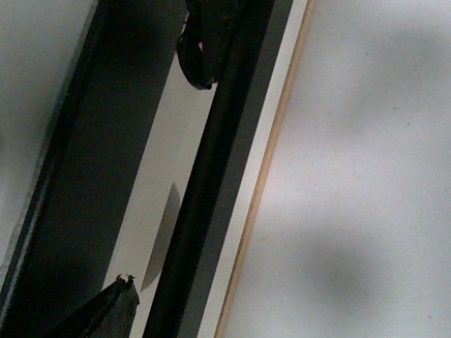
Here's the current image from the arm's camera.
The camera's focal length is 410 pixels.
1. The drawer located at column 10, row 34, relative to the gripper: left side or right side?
left
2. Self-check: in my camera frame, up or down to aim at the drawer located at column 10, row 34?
up
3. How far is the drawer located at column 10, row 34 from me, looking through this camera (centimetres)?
7.1 centimetres
